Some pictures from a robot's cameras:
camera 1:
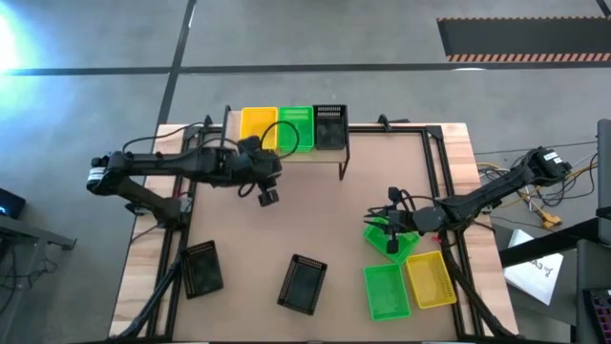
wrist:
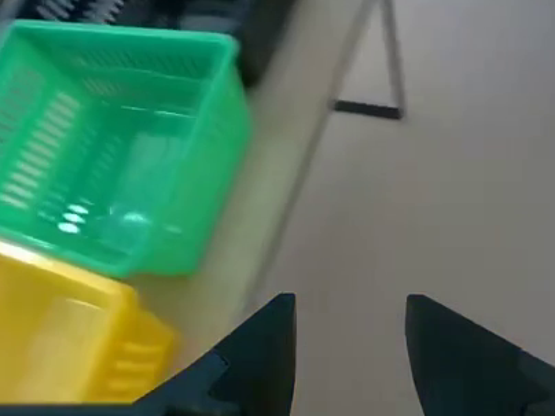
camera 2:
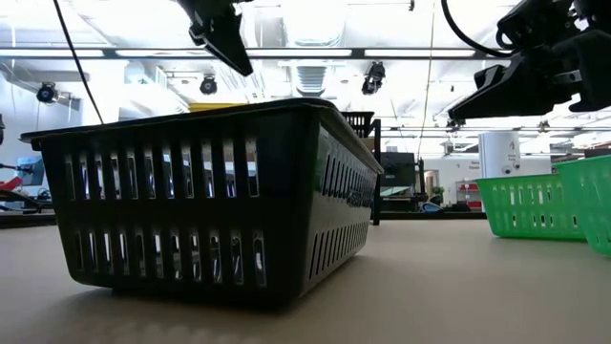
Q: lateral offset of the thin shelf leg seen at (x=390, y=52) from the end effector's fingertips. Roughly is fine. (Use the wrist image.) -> right: 62 millimeters
